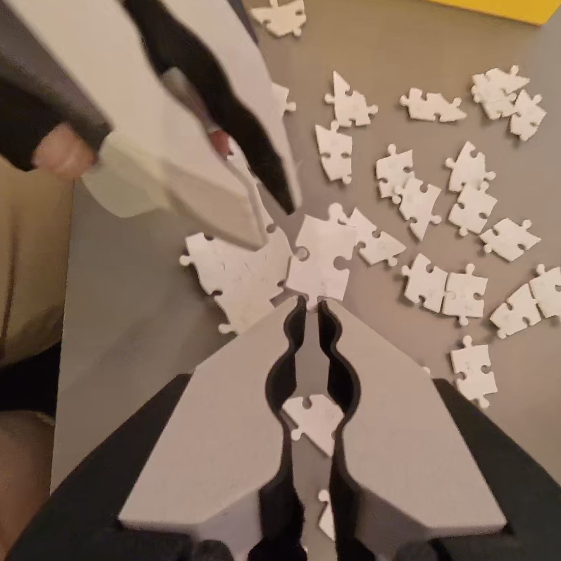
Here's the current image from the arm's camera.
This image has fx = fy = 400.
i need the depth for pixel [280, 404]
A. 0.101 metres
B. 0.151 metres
A
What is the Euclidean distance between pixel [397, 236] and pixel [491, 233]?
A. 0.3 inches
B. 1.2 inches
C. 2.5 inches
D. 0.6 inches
C
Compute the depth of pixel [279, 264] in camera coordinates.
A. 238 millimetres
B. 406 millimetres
A
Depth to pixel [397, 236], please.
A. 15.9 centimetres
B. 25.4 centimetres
B
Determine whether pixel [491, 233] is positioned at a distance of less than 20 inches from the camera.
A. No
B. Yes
B
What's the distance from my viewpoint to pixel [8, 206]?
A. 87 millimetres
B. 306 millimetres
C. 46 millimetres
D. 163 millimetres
B
